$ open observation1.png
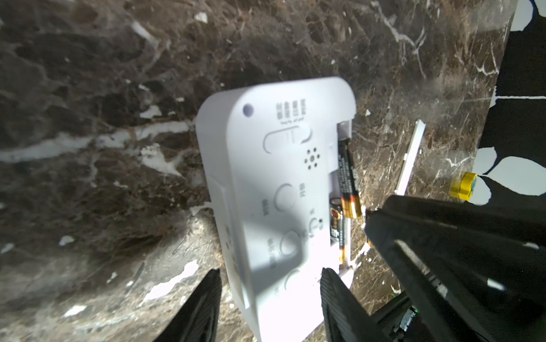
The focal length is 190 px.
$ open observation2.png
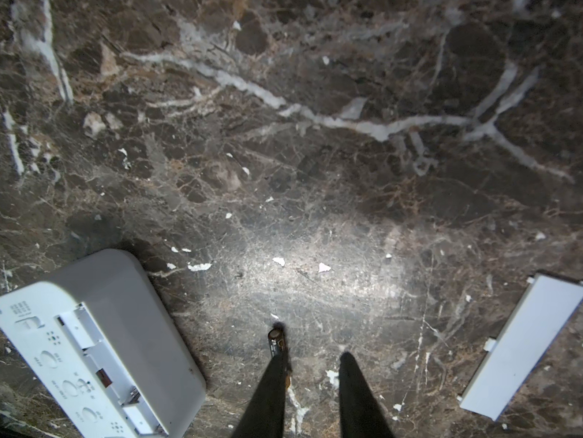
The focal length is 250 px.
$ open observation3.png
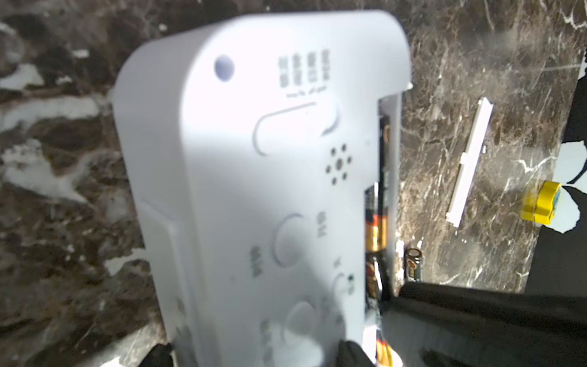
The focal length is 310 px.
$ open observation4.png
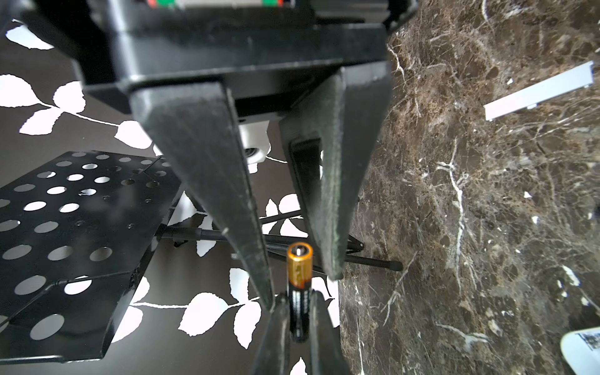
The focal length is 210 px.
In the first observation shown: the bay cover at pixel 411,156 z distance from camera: 0.262 metres.
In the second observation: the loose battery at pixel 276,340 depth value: 0.164 metres.
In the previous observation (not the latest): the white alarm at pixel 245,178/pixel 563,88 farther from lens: Pixel 563,88.
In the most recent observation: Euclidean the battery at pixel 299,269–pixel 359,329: 0.534 metres.
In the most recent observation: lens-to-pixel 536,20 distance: 0.274 metres.
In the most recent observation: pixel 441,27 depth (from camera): 0.406 metres.
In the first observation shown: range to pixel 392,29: 0.186 metres.
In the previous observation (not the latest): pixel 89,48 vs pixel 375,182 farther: Pixel 375,182.
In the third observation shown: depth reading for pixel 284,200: 0.069 metres.
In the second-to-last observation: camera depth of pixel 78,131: 0.076 metres.
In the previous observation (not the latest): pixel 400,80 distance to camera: 0.093 metres.
